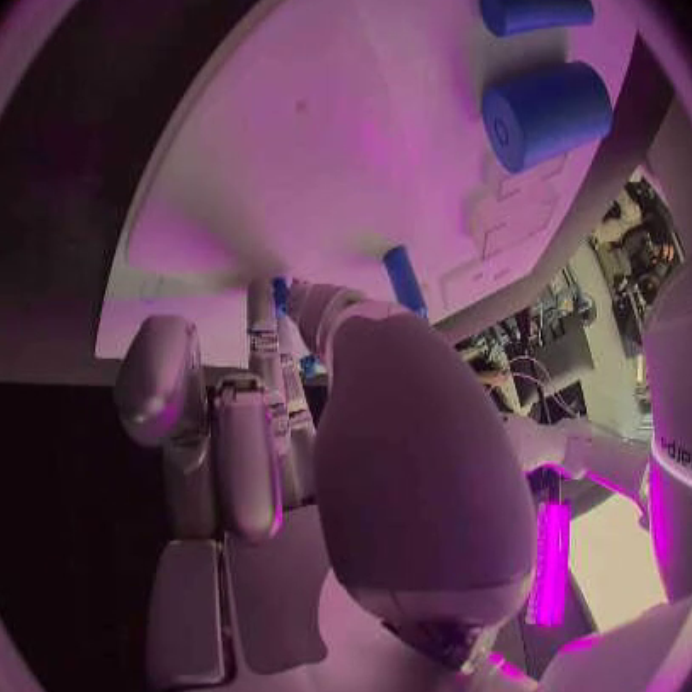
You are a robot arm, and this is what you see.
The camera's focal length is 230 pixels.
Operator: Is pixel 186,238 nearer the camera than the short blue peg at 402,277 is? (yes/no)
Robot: Yes
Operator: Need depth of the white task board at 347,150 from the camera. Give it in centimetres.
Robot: 8.2cm
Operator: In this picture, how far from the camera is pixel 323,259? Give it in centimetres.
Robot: 13.7cm
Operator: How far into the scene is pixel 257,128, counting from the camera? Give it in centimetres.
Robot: 6.2cm
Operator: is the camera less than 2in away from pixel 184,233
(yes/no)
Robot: No
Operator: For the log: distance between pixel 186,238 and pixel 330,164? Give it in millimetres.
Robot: 67mm
